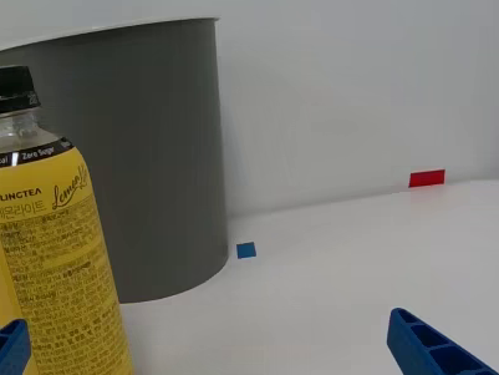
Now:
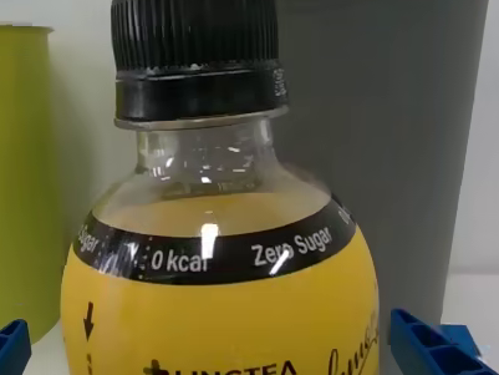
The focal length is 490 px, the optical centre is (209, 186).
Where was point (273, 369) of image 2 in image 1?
[32, 190]
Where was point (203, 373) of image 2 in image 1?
[9, 194]
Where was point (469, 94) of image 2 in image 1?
[206, 92]
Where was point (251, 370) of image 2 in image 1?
[25, 191]
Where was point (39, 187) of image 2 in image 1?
out of view
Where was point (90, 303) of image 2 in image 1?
out of view
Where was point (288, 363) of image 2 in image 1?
[37, 188]
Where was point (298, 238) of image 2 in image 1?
[39, 150]
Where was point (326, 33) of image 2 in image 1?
[104, 66]
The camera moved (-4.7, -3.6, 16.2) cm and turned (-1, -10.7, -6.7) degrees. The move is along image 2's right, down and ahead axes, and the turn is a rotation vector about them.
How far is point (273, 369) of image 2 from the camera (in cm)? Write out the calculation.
Same point in image 1: (32, 190)
Lens distortion: small
Corrected for the turn = (32, 190) rotated by (1, 10.7, 6.7) degrees = (131, 167)
Disparity in y = 167 - 369 = -202 px
Pixels from centre = 167 - 186 = -19 px
Depth = (focal length * move down - pixels from centre * move ahead) / disparity = (490 * (-3.6) - (-19) * 16.2) / (-202) = (-1764 - (-307.8)) / (-202) = -1456.2 / (-202) = 7.2 cm
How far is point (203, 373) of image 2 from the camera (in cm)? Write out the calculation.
Same point in image 1: (9, 194)
Lens distortion: small
Corrected for the turn = (9, 194) rotated by (1, 10.7, 6.7) degrees = (110, 168)
Disparity in y = 168 - 373 = -205 px
Pixels from centre = 168 - 186 = -18 px
Depth = (focal length * move down - pixels from centre * move ahead) / disparity = (490 * (-3.6) - (-18) * 16.2) / (-205) = (-1764 - (-291.6)) / (-205) = -1472.4 / (-205) = 7.2 cm
